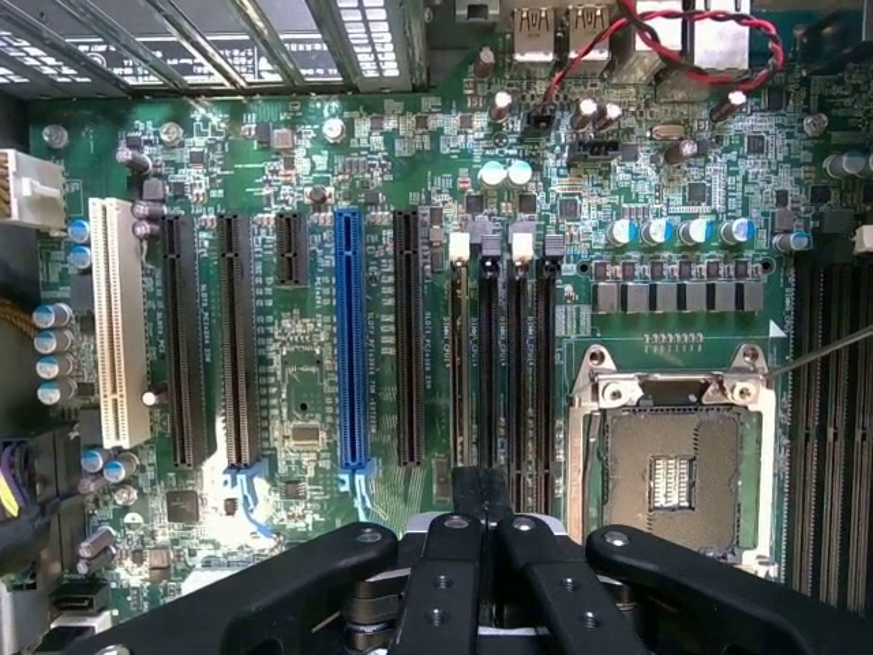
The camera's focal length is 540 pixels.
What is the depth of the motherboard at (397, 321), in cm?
19.9
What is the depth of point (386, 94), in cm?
19.2
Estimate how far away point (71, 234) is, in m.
0.190
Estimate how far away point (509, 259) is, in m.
0.191
